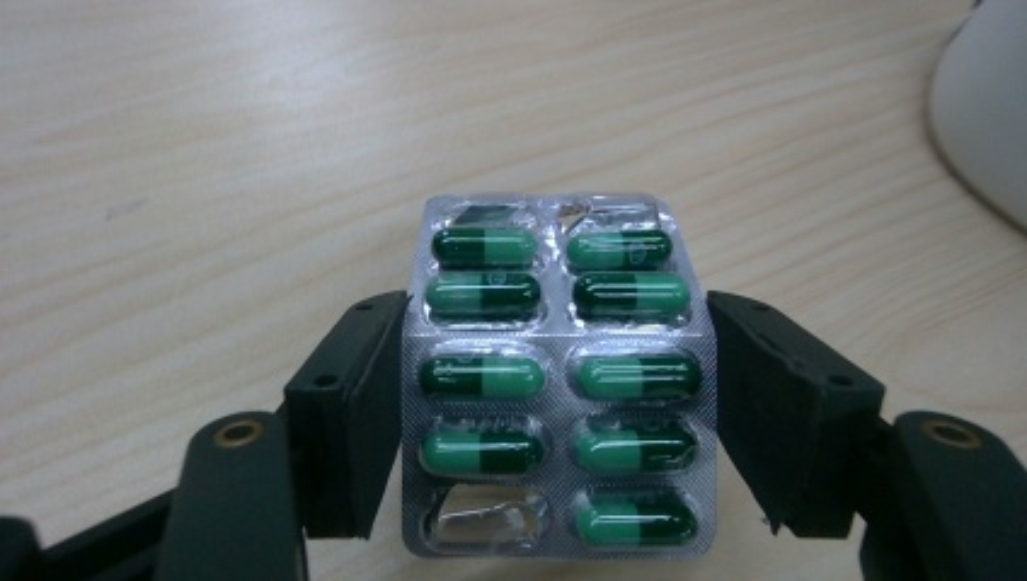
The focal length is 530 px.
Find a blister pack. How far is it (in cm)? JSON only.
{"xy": [560, 344], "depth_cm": 8.5}
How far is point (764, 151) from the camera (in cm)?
18.6
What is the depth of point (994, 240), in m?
0.174
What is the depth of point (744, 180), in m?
0.178
